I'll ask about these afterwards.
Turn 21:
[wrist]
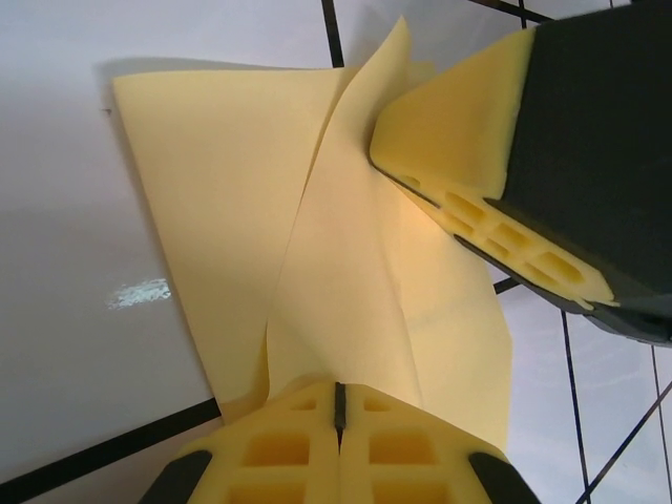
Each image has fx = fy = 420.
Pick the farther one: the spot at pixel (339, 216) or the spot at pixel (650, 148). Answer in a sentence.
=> Given the spot at pixel (339, 216) and the spot at pixel (650, 148), the farther one from the lens is the spot at pixel (339, 216).
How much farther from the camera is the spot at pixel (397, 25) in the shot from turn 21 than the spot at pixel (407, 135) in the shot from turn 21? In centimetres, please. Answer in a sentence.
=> How much farther the spot at pixel (397, 25) in the shot from turn 21 is than the spot at pixel (407, 135) in the shot from turn 21 from the camera: 2.4 centimeters.
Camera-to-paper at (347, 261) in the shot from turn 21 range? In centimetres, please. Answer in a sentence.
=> Seen from the camera, the paper at (347, 261) in the shot from turn 21 lies at a depth of 10.3 centimeters.
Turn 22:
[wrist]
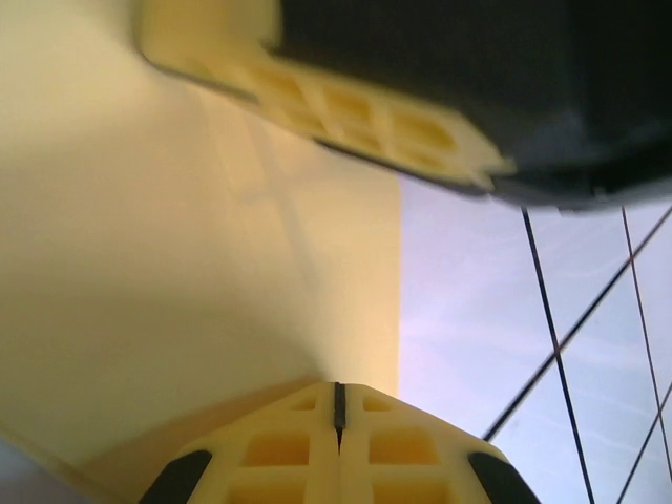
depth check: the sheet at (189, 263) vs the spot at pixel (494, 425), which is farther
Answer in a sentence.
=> Comparing how far the sheet at (189, 263) and the spot at pixel (494, 425) are from the camera, the farther is the spot at pixel (494, 425).
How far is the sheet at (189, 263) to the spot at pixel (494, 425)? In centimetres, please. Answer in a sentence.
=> A string stretched from the sheet at (189, 263) to the spot at pixel (494, 425) would measure 11.7 centimeters.
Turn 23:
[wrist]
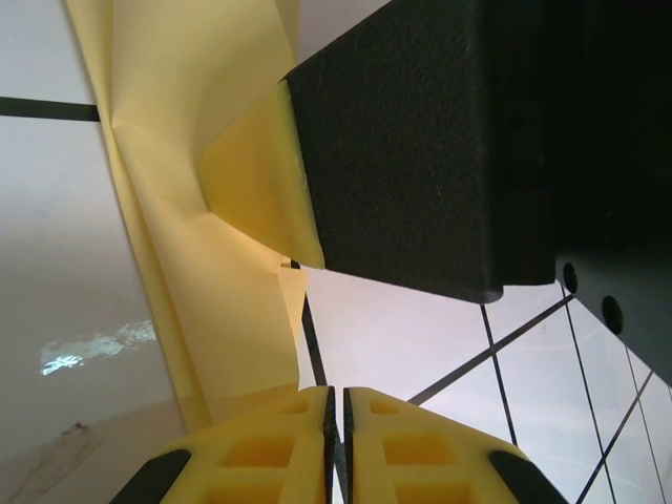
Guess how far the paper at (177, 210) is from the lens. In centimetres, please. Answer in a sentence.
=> Measured from the camera, the paper at (177, 210) is 10.0 centimeters away.
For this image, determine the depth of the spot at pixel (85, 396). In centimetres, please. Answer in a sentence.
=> By my estimate, the spot at pixel (85, 396) is 8.3 centimeters from the camera.
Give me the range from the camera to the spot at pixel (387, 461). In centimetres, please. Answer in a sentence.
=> The spot at pixel (387, 461) appears at a camera distance of 6.7 centimeters.
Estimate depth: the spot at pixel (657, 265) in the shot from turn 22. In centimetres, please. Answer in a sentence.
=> The estimated depth of the spot at pixel (657, 265) in the shot from turn 22 from the camera is 25.5 centimeters.
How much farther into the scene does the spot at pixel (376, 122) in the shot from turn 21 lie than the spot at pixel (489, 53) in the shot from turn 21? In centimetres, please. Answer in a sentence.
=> Relative to the spot at pixel (489, 53) in the shot from turn 21, the spot at pixel (376, 122) in the shot from turn 21 is further back by 2.9 centimeters.
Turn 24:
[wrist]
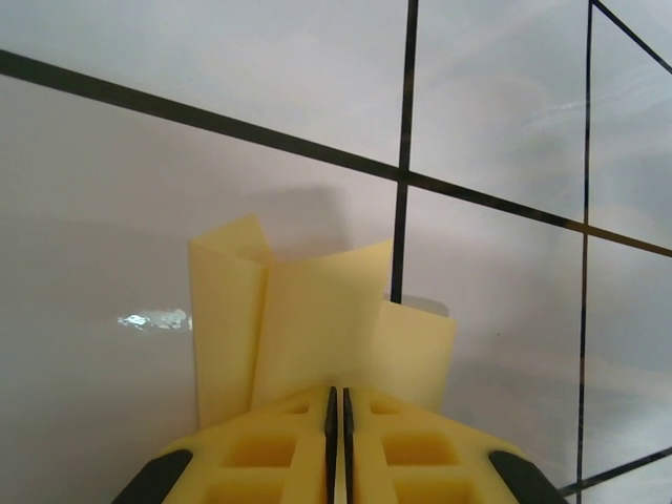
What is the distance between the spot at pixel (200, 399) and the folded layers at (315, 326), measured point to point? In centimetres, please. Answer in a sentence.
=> The 3D distance between the spot at pixel (200, 399) and the folded layers at (315, 326) comes to 2.8 centimeters.
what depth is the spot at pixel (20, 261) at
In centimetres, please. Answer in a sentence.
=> The z-distance from the camera to the spot at pixel (20, 261) is 6.6 centimeters.
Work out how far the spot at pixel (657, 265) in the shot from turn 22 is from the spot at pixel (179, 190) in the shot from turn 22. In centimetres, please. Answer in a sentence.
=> The real-world distance between the spot at pixel (657, 265) in the shot from turn 22 and the spot at pixel (179, 190) in the shot from turn 22 is approximately 29.1 centimeters.
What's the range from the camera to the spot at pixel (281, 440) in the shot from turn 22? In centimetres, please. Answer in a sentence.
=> The camera is separated from the spot at pixel (281, 440) in the shot from turn 22 by 7.2 centimeters.
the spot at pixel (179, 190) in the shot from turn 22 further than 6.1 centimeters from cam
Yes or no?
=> Yes.
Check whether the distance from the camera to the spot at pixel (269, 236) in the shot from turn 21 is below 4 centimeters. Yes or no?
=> No.
